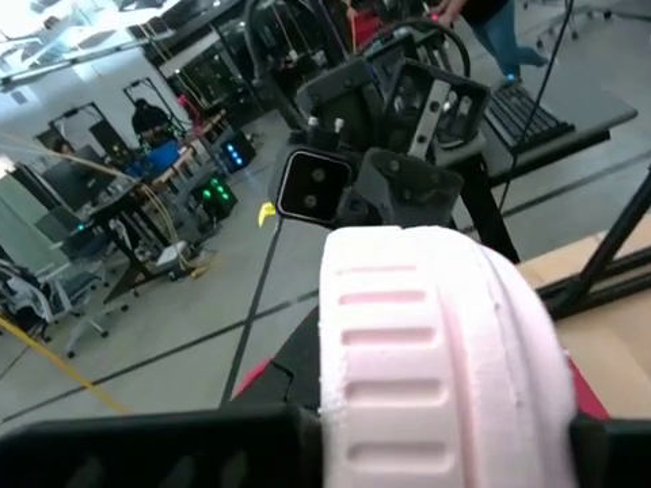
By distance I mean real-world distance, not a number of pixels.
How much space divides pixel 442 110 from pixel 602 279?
63.4cm

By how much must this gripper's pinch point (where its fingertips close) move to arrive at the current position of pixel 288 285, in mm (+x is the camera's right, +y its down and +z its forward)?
(-277, 276, 3042)

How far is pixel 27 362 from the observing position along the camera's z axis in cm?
433.3

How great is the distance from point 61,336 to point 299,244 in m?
2.79

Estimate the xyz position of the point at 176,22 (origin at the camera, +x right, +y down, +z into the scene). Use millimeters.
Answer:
(-1886, -2820, 5601)

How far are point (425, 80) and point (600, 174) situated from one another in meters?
2.64

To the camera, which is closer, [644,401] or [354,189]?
[644,401]

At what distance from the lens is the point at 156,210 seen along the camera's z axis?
4548mm

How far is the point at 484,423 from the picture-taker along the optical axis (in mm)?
64

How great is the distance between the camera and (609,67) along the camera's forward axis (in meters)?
3.37

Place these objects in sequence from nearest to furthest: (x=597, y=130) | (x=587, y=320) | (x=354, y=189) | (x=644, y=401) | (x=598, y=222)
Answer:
(x=644, y=401)
(x=354, y=189)
(x=587, y=320)
(x=597, y=130)
(x=598, y=222)

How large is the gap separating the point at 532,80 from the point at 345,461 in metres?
1.65

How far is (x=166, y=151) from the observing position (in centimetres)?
474.9

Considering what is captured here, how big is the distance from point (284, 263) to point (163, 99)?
3.45m

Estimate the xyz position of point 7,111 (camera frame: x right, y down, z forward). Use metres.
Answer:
(-3.607, -1.501, 5.005)

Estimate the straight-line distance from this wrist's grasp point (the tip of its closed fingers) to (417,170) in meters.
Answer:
0.17

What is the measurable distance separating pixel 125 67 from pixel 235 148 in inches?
64.76

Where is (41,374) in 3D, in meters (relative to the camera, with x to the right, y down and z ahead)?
(-2.538, 1.170, 3.918)

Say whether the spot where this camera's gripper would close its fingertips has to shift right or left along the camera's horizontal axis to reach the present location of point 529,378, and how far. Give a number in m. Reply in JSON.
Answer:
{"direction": "right", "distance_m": 0.020}

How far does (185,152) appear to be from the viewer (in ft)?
16.19

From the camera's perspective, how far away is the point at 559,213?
234.2cm

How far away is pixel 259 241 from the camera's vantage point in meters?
4.07

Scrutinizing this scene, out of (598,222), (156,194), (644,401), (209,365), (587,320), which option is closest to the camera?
(644,401)

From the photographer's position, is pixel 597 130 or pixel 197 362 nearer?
pixel 197 362

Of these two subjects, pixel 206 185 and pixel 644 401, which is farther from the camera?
pixel 206 185

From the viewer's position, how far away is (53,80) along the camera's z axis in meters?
5.19

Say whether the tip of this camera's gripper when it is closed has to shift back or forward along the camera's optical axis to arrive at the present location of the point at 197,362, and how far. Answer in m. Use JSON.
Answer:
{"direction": "back", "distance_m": 0.023}
